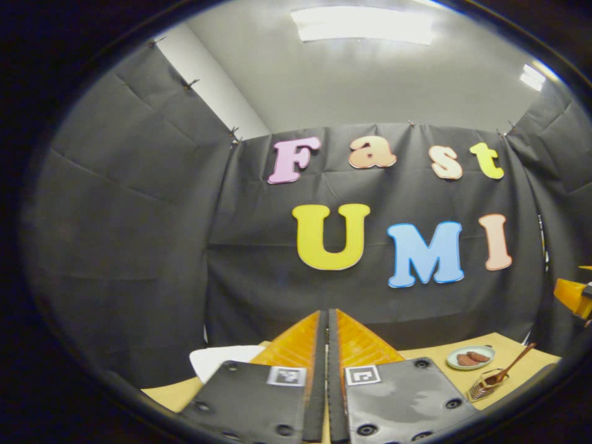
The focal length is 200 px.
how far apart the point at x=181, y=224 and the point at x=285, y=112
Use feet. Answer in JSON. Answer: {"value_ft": 8.4}
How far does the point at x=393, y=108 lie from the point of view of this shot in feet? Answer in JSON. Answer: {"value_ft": 6.4}
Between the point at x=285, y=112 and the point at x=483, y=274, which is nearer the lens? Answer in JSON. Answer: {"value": "point at x=483, y=274"}
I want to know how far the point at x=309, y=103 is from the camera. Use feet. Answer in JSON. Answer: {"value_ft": 7.6}
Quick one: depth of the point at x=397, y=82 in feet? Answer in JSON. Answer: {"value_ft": 5.0}
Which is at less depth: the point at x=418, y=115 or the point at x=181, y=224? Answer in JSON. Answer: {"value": "point at x=181, y=224"}
